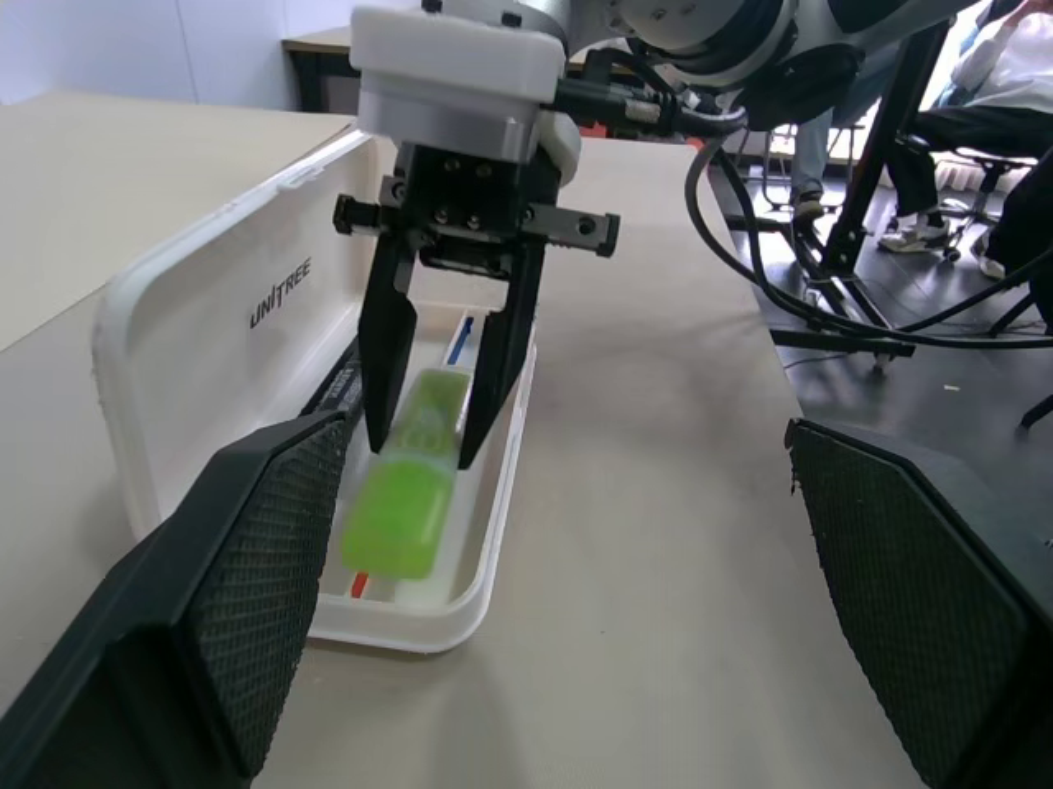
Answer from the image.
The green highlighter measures 3.0 centimeters across.
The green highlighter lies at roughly 21.2 centimeters from the camera.
